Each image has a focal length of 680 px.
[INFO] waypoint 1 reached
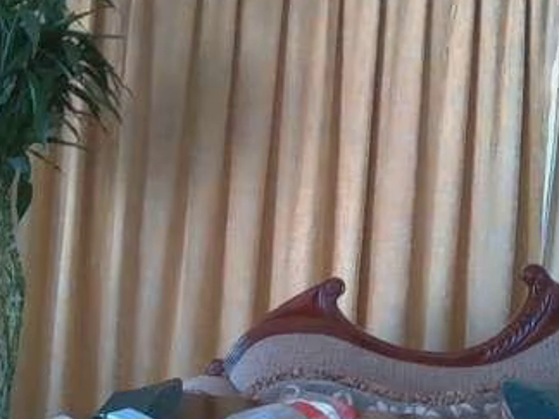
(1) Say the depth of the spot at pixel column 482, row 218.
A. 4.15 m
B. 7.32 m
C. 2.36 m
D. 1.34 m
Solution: C
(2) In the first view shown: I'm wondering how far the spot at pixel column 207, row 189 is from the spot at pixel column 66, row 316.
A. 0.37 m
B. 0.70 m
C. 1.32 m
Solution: B
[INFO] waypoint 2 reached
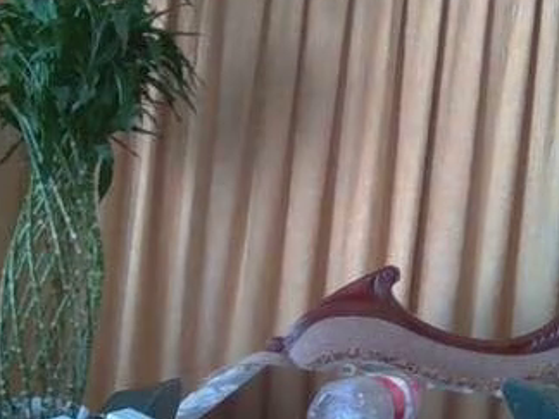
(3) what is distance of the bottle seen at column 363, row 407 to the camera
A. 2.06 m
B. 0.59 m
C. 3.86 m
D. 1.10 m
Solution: B
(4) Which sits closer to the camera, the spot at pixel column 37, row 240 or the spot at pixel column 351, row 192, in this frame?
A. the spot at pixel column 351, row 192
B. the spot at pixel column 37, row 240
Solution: B
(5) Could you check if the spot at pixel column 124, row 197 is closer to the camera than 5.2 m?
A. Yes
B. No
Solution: A
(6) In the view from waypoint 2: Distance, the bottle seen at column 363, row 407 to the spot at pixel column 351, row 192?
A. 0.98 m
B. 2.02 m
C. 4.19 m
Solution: B
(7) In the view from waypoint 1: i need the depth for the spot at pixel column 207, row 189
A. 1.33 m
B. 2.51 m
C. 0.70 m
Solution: B
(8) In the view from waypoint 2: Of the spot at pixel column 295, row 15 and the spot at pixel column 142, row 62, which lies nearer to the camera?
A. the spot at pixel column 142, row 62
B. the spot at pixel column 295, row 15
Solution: A
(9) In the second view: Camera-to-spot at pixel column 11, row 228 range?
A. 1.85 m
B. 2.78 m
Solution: B
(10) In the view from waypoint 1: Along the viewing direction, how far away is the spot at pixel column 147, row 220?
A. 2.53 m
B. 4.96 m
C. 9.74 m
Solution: A
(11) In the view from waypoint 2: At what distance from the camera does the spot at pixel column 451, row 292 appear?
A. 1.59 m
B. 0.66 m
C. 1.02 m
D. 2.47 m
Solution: D
